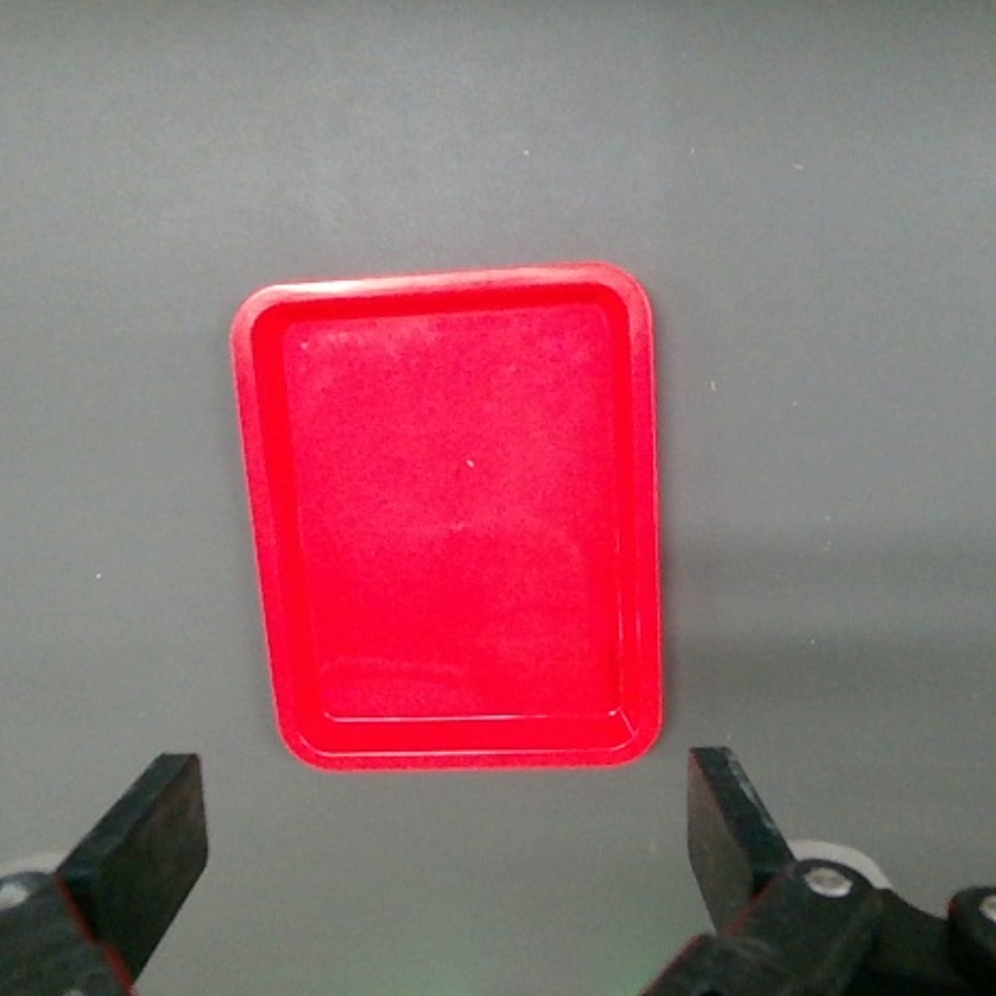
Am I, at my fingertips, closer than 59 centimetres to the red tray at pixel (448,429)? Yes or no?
Yes.
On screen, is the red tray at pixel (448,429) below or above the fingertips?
Above.
